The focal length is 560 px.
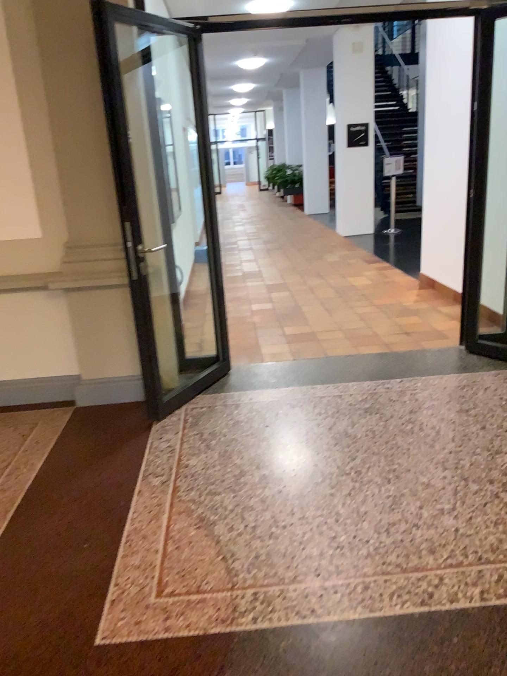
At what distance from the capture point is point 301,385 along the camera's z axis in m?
3.87

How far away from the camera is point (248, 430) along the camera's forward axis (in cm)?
328

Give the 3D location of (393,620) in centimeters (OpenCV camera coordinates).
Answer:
(47, 96, 187)

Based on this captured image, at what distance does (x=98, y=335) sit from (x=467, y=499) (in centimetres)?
239

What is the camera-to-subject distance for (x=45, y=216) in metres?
3.53

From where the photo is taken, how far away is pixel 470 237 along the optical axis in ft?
12.8

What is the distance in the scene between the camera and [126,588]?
2.09 m

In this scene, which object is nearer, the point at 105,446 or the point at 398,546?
the point at 398,546

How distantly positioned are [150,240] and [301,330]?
1795 millimetres

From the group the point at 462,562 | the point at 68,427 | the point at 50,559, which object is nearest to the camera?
the point at 462,562

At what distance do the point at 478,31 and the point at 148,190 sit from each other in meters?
2.34

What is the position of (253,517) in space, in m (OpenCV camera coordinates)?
(0.00, 0.82, 2.45)

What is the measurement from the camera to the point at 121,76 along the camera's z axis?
3.31m

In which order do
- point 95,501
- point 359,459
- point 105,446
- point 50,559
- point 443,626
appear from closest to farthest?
point 443,626, point 50,559, point 95,501, point 359,459, point 105,446

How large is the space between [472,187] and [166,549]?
9.75 ft

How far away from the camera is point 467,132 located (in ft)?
12.2

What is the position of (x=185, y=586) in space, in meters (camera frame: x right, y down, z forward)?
(-0.25, 0.95, 2.08)

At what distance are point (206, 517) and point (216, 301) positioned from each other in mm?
1724

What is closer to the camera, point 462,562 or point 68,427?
point 462,562

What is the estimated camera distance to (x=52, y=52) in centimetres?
323

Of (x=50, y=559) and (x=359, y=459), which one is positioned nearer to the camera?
(x=50, y=559)

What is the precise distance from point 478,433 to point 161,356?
7.09 ft

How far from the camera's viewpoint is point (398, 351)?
170 inches
